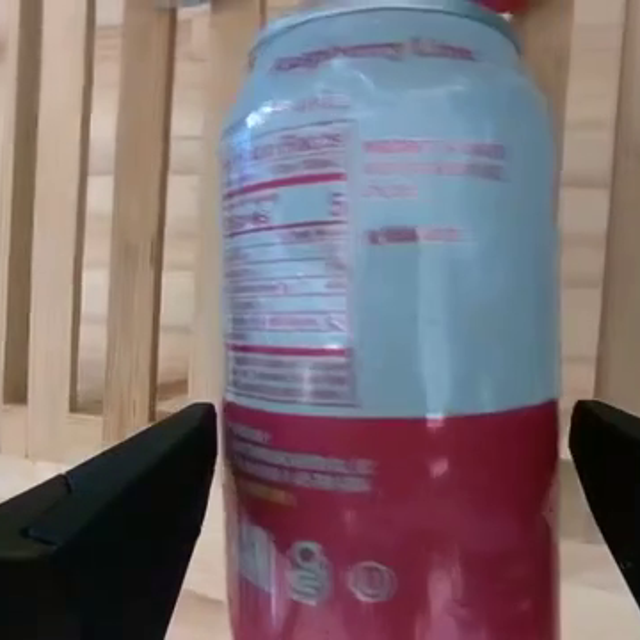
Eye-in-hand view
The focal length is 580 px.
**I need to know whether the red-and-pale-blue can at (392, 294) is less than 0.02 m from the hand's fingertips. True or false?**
False.

